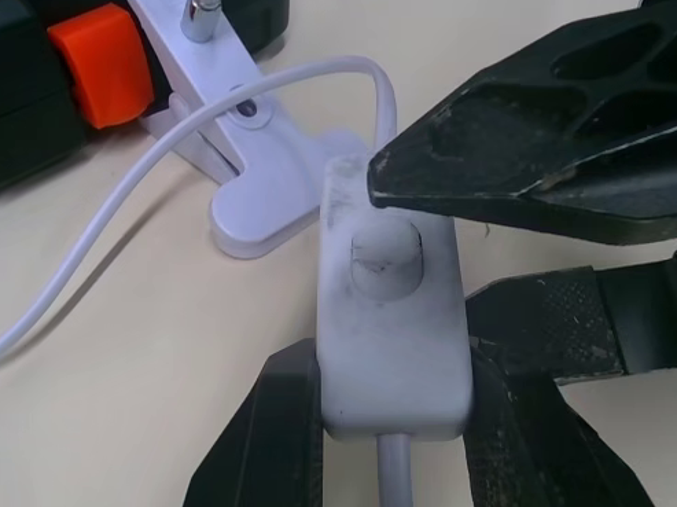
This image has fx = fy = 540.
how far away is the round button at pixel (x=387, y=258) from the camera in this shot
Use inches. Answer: 3
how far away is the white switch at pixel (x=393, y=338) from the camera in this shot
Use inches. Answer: 3
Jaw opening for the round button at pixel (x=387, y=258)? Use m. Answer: 0.01
